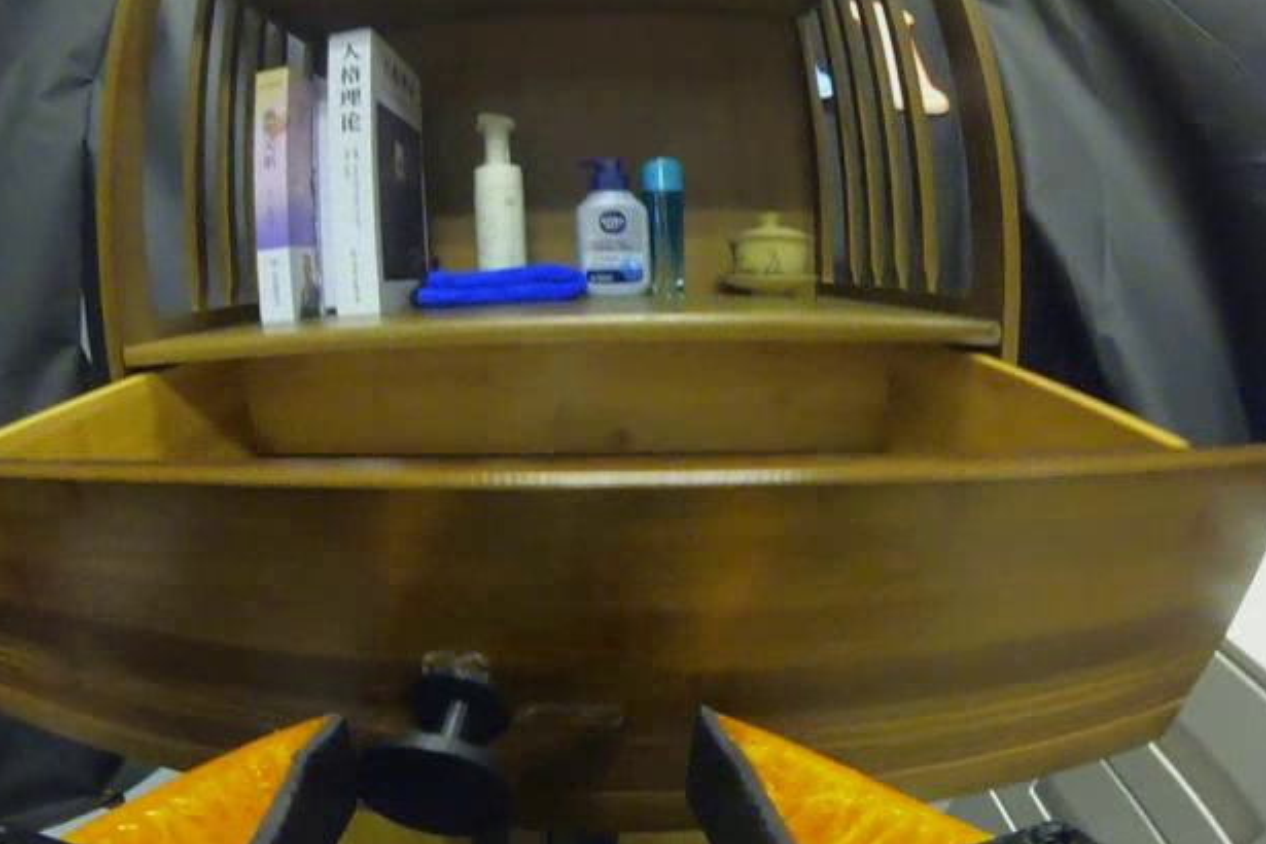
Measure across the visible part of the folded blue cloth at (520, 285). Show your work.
Physical size ≈ 13.9 cm
Edge pixels: (412, 293), (586, 281)
Size in the image = √((586 − 412)² + (293 − 281)²) = 174 px
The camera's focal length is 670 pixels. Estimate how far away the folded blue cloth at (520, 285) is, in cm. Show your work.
Depth = focal length × physical size / size in the image = 670 × 13.9 / 174 = 53.5 cm
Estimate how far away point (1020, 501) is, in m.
0.12
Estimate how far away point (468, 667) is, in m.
0.15
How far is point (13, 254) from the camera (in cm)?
69.4
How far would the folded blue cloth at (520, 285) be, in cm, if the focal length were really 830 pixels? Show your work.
Depth = focal length × physical size / size in the image = 830 × 13.9 / 174 = 66.3 cm
